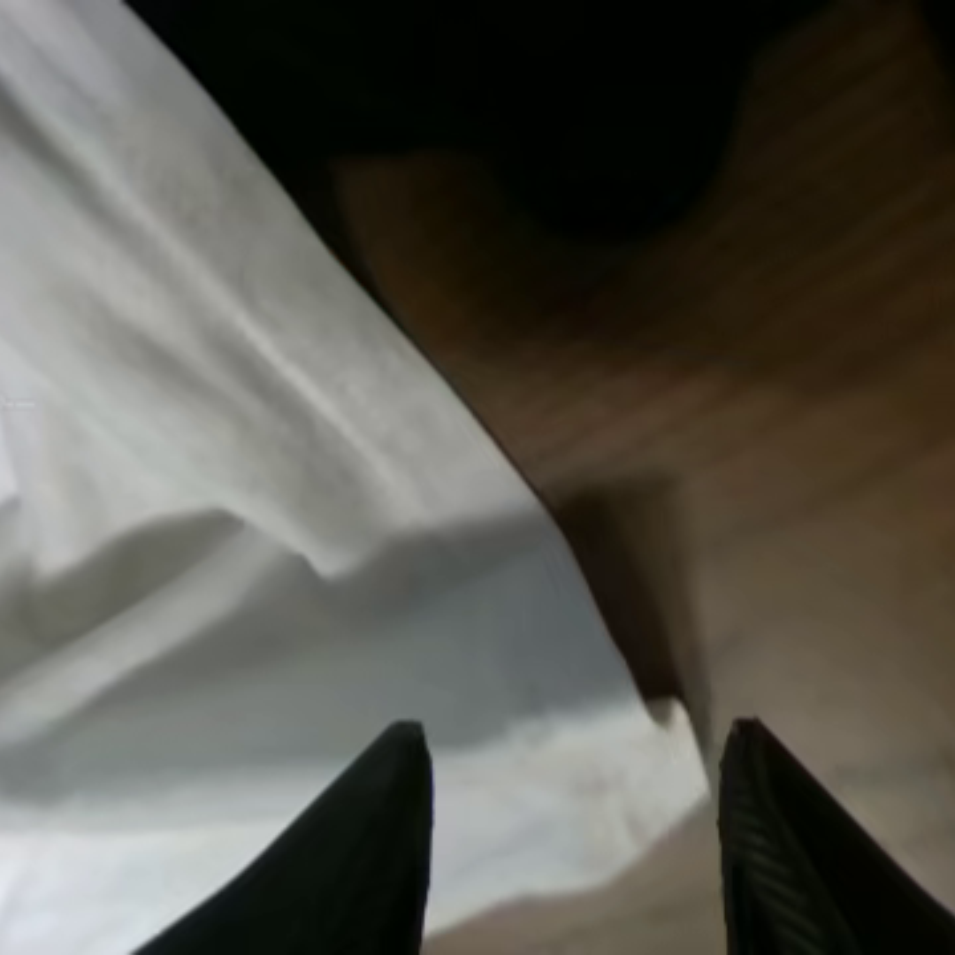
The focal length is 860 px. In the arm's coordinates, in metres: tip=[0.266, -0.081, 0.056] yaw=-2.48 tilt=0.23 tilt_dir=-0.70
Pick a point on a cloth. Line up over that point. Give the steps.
Cloth: at (149, 545)
Spot straight below the gripper: (593, 602)
Error right in the picture ~ -0.085 m
Error up in the picture ~ 0.007 m
Picture right, in the arm's axes = (cos(yaw), sin(yaw)) = (cos(-2.48), sin(-2.48)) = (-0.789, -0.614)
Picture up, in the arm's axes = (-sin(yaw), cos(yaw)) = (0.614, -0.789)
Move = error right * picture right + error up * picture up = -0.085 * (-0.789, -0.614) + 0.007 * (0.614, -0.789) = (0.071, 0.047) m
Target = tip + move = (0.266, -0.081) + (0.071, 0.047) = (0.337, -0.034) m
Length of the move = sqrt(0.071**2 + 0.047**2) = 0.085 m
Lined up before moving (within 0.02 m)? 0.085 >= 0.02, so no
